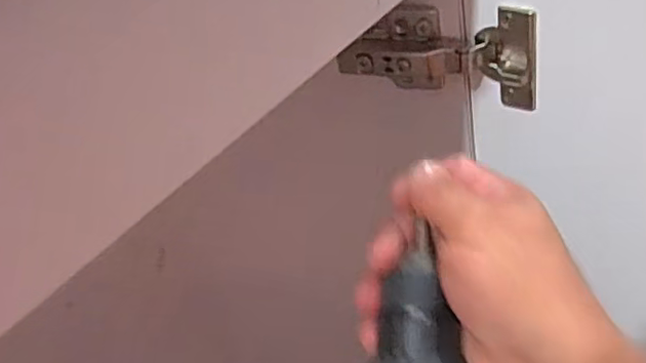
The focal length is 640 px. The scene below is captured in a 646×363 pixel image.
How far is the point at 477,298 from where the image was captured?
0.258 m

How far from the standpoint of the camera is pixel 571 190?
1.761 ft

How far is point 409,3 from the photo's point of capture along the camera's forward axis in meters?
0.359

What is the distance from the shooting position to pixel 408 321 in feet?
0.940

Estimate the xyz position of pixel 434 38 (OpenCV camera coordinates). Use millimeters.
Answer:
(66, -84, 365)

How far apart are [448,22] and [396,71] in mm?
41

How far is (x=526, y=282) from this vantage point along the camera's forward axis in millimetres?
247

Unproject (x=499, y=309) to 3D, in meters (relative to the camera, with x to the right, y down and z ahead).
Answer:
(0.073, 0.052, 0.253)

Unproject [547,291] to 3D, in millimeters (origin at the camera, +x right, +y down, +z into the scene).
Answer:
(90, 44, 244)

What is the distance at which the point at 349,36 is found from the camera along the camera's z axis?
0.893 ft

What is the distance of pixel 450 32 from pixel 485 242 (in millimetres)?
152

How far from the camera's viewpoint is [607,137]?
504mm

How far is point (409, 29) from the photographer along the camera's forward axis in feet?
1.202

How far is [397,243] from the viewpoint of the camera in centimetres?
29.6

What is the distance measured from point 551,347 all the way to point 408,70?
0.591 ft
